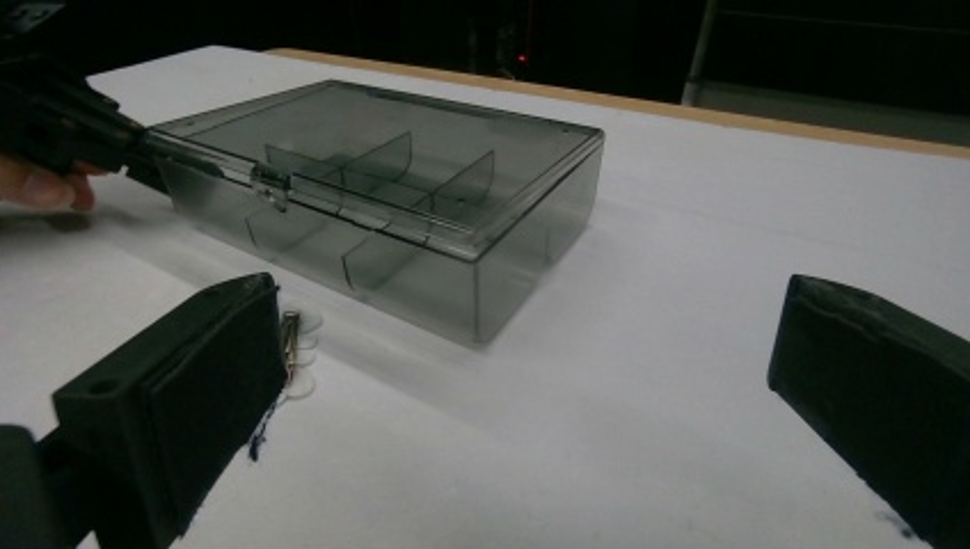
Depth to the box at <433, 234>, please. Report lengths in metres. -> 0.173 m
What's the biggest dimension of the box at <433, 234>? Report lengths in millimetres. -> 203 mm
